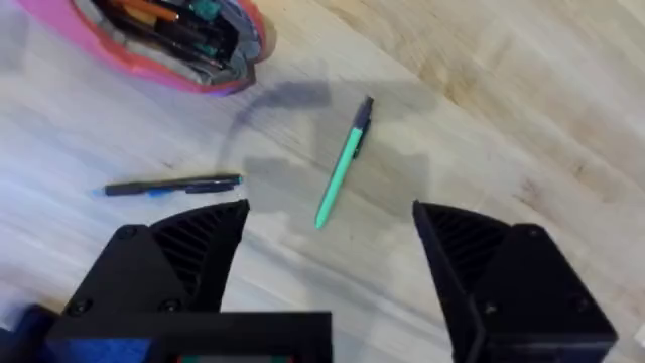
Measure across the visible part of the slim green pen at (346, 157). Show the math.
Real span ≈ 14.6 cm
Edges: (318, 228), (372, 97)
Span in pixels = sqrt((372 - 318)^2 + (228 - 97)^2) = 142 px
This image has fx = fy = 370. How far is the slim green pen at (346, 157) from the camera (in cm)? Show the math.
Depth = focal length * real span / span in pixels = 370 * 14.6 / 142 = 38.0 cm
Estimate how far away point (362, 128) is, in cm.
37.3
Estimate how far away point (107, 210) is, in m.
0.370
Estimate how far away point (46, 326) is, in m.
0.379
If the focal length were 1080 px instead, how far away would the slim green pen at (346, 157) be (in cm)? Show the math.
Depth = focal length * real span / span in pixels = 1080 * 14.6 / 142 = 111.0 cm
